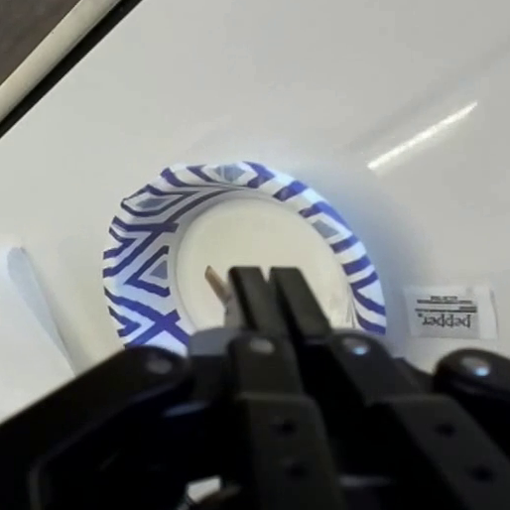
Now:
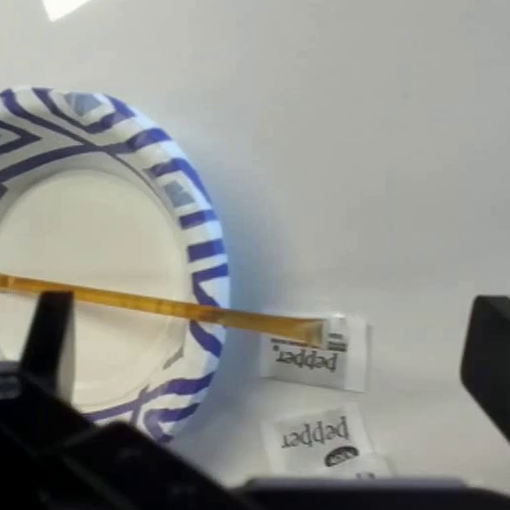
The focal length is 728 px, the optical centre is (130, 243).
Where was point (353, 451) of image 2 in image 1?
hidden
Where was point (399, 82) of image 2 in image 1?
[485, 105]
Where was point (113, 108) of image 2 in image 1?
[255, 173]
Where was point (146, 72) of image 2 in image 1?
[269, 120]
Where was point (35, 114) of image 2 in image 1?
[193, 183]
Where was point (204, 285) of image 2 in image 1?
[362, 291]
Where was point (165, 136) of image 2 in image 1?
[302, 186]
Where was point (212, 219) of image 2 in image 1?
[356, 242]
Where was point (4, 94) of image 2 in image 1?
[165, 174]
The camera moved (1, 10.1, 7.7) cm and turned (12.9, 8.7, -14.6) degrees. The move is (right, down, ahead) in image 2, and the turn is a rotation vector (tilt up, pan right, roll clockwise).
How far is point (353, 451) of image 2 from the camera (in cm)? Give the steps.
Match in image 1: hidden, so can't triangulate
Depth ≈ 25.6 cm
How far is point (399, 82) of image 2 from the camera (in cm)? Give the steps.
Match in image 1: (485, 105)
Lens distortion: small
Corrected for the turn = (485, 105) rotated by (-12.9, -8.7, 14.6) degrees = (358, 347)
Parallax in y = 347 - 82 = 265 px
Pixels from centre = 347 - 243 = 104 px
Depth = (focal length · move down - pixels from centre · move ahead) / parallax = (728 · 10.1 - 104 · 7.7) / 265 = (7352.8 - 800.8) / 265 = 6552 / 265 = 24.7 cm
